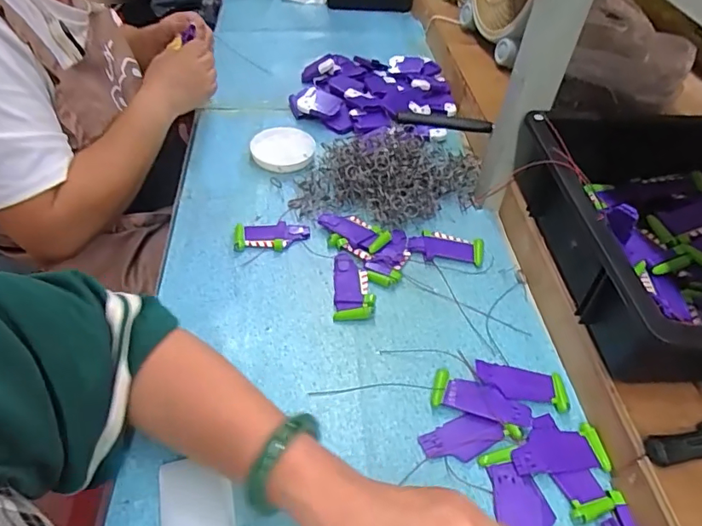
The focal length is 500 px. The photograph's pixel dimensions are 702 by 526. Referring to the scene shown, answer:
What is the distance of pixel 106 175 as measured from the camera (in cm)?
66.1

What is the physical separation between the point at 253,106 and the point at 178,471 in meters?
0.60

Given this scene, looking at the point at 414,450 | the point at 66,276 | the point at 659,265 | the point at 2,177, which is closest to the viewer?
the point at 66,276

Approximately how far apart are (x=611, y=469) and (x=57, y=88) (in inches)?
28.24

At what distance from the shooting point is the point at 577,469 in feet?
1.43

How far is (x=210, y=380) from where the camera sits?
36.2cm

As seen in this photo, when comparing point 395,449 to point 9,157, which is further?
point 9,157

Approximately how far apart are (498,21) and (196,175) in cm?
54.8

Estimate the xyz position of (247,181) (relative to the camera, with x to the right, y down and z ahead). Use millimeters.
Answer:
(-144, -113, 696)

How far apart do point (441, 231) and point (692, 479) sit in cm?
35.8

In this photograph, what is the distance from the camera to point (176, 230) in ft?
2.04

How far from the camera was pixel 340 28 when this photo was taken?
1.11 meters

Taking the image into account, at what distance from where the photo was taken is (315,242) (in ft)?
2.02

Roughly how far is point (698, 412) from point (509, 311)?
192mm

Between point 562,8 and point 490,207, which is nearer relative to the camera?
point 562,8

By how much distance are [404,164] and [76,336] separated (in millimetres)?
437

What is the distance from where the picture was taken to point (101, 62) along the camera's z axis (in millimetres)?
725

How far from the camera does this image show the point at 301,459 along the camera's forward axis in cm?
32.3

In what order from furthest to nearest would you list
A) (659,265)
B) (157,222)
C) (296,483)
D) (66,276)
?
1. (157,222)
2. (659,265)
3. (66,276)
4. (296,483)

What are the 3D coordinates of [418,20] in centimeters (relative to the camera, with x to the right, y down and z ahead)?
(15.3, -54.6, 113.1)

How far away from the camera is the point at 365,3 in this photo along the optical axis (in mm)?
1142

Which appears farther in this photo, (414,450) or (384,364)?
(384,364)

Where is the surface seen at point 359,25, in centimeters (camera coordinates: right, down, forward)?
(2.1, -55.2, 116.2)
